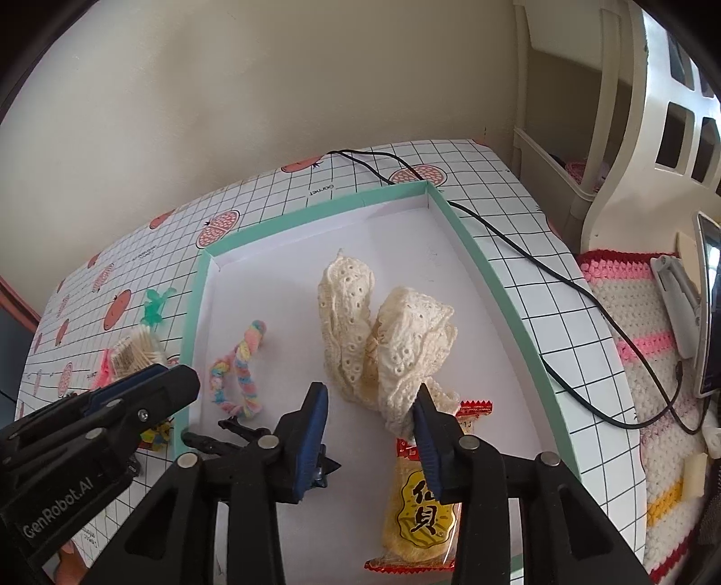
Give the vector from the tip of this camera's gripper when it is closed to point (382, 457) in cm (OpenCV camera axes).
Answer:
(0.9, 4.5, 1.7)

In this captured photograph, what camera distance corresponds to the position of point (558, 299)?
17.9 centimetres

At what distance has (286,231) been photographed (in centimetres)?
24.9

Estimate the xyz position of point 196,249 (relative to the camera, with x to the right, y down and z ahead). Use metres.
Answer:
(-0.216, -0.086, 0.299)

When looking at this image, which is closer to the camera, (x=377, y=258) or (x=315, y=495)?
(x=315, y=495)

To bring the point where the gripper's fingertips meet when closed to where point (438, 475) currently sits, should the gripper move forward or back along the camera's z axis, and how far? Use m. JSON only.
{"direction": "back", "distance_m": 0.060}

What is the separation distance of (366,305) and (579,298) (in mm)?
178

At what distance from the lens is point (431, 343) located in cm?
11.2

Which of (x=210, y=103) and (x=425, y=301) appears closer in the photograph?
(x=425, y=301)

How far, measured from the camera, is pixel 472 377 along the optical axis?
16.2cm

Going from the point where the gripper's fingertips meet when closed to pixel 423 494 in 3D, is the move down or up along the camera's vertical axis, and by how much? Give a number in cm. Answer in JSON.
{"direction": "down", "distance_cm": 4.7}

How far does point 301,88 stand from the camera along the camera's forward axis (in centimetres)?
30.7

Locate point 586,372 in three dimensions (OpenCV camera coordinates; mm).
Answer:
(155, 39, 146)

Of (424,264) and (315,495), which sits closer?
(315,495)

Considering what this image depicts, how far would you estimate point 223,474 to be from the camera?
0.07 m

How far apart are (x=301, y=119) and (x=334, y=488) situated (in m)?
0.48

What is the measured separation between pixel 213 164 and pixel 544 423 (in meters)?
0.58

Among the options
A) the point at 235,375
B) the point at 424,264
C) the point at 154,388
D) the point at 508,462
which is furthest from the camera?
the point at 424,264

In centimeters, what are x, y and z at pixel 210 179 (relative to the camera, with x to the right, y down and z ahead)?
(-29.5, -26.2, 42.0)

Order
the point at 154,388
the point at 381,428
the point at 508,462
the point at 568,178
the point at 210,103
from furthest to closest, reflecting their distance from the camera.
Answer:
1. the point at 210,103
2. the point at 568,178
3. the point at 381,428
4. the point at 154,388
5. the point at 508,462

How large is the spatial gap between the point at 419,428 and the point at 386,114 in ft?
1.46

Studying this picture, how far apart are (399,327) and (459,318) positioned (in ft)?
0.30

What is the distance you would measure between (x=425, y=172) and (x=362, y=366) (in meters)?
0.27

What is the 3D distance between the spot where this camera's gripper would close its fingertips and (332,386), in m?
0.05

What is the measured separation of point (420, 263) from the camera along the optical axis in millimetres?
216

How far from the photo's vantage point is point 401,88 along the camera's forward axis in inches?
12.37

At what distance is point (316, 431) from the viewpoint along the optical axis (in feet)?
0.31
